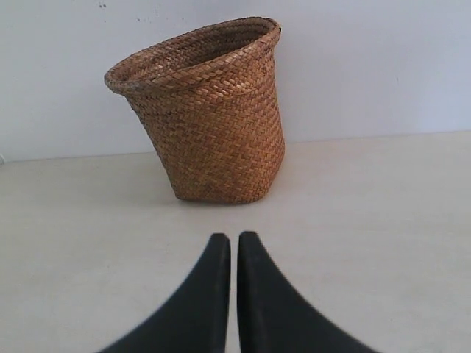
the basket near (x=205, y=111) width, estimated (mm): 211
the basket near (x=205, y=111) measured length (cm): 31
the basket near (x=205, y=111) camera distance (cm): 47
